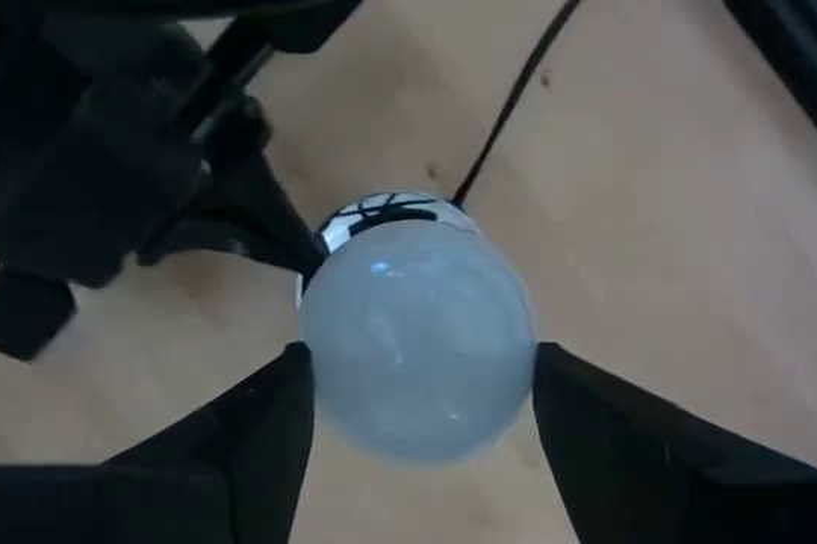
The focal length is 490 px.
How much is the width of the pale frosted globe? (Unit: m) A rough figure will do. Just the number. -> 0.05
